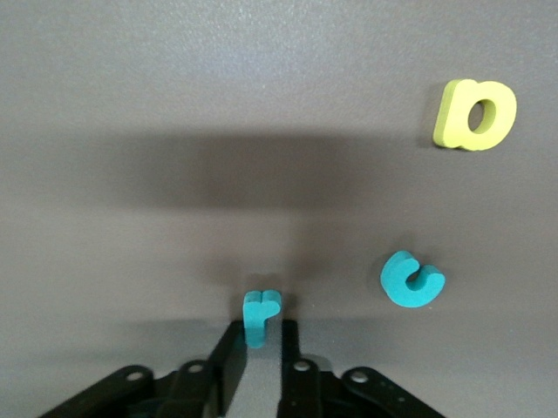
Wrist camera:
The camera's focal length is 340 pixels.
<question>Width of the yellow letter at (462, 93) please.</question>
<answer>2.6 centimetres.</answer>
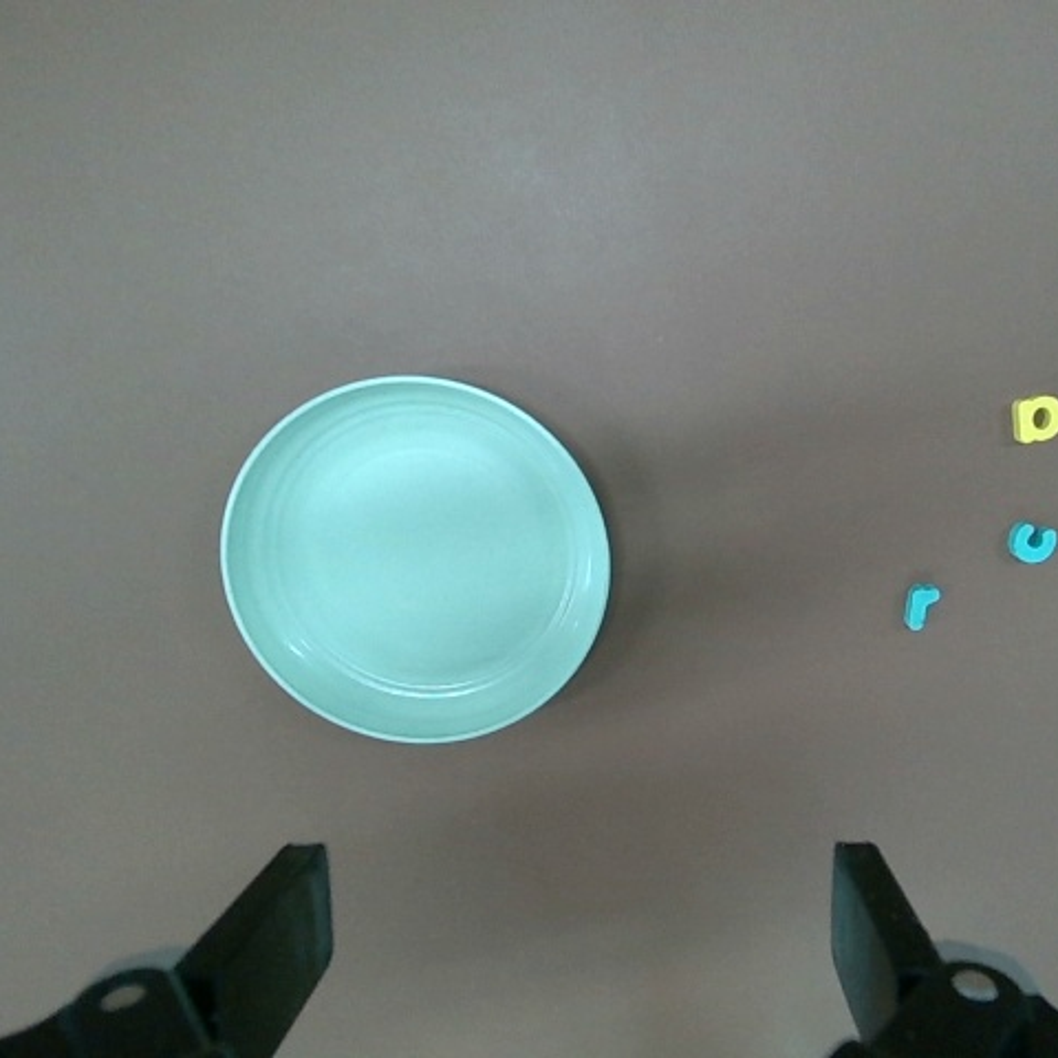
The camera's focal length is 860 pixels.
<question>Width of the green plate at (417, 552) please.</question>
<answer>19.7 centimetres.</answer>
